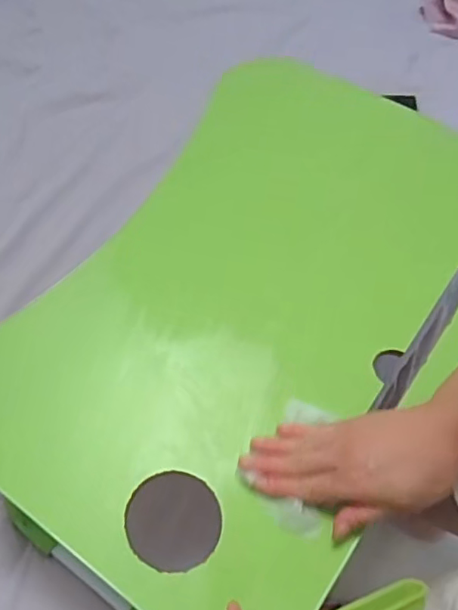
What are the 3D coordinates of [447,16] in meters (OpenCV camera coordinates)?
(0.387, -0.515, 1.093)

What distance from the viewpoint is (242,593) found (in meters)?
0.43

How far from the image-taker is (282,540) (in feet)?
1.50

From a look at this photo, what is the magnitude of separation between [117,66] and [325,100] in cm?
55.1

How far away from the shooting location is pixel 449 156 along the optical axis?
0.66m

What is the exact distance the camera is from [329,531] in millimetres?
457

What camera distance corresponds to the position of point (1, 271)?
859 millimetres

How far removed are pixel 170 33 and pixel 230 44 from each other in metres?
0.11

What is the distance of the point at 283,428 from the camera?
495mm

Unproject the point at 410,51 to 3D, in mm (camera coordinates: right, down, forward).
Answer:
(323, -455, 1089)

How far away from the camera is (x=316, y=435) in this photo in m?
0.48

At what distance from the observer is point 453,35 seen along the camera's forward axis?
108.9 centimetres

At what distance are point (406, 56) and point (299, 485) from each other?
35.76 inches

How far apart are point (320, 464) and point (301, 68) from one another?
17.58 inches

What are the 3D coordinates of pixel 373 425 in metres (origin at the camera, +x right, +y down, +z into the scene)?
(0.113, 0.096, 0.455)

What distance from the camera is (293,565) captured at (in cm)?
44.4

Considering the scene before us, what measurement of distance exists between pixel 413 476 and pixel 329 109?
42.4cm

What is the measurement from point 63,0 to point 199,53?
11.25 inches
